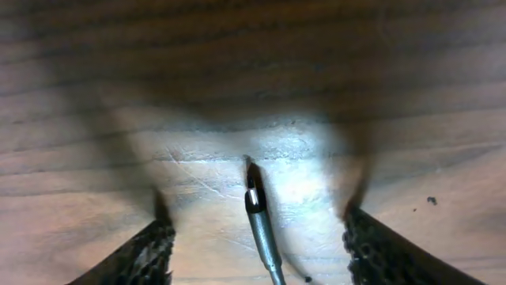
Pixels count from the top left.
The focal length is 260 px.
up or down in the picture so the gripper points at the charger Up.
